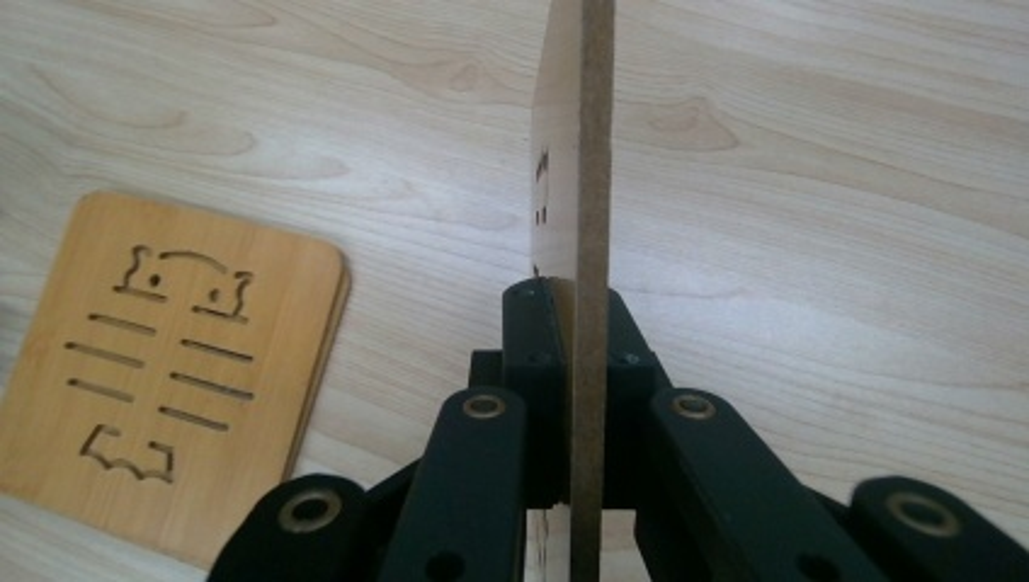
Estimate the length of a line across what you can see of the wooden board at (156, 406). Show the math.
Real size ≈ 14.0 cm
Opposite edges: (115, 531), (220, 216)
Size in pixels = √((220 − 115)² + (531 − 216)²) = 332 px
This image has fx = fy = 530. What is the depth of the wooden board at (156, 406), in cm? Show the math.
Depth = focal length × real size ÷ size in pixels = 530 × 14.0 ÷ 332 = 22.3 cm
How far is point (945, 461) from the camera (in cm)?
19.3
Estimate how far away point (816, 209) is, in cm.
21.5
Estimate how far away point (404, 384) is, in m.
0.223
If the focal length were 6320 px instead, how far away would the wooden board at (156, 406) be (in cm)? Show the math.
Depth = focal length × real size ÷ size in pixels = 6320 × 14.0 ÷ 332 = 266.5 cm
